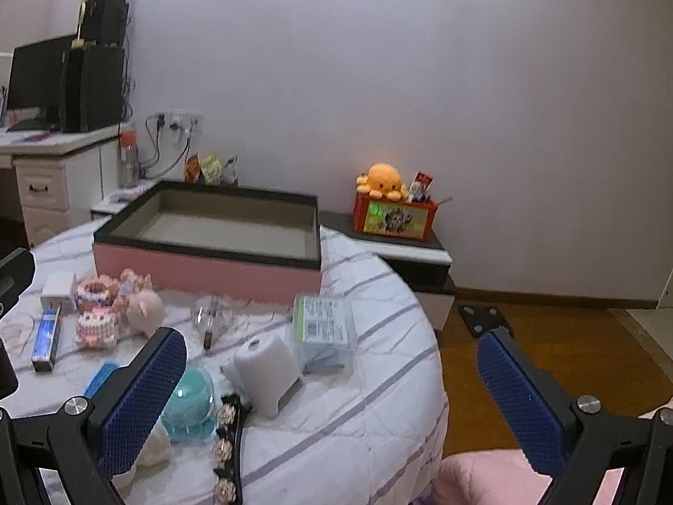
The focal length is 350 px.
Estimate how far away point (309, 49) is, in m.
1.330
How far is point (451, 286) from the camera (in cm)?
134.5
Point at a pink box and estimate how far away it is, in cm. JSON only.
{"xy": [177, 219], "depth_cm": 54.5}
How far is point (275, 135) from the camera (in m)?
1.475
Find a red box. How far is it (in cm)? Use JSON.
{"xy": [400, 219], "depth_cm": 140.7}
